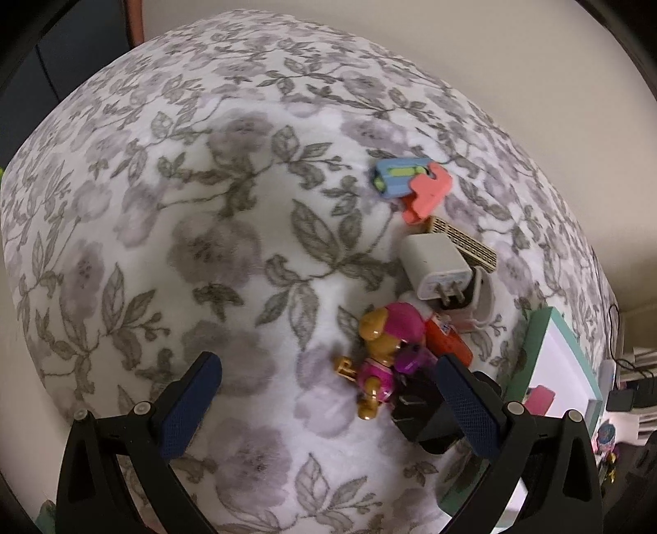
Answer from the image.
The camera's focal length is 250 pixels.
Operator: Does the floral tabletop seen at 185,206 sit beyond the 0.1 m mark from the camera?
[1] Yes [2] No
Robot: 1
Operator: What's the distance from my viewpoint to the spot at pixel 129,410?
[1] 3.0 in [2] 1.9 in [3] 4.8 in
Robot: 3
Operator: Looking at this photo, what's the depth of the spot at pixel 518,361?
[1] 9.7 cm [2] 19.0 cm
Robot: 2
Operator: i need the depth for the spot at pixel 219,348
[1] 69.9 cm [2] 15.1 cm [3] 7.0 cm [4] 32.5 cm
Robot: 2
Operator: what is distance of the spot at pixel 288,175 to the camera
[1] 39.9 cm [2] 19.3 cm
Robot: 2
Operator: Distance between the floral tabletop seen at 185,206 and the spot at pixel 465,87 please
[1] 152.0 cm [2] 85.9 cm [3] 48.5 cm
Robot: 3
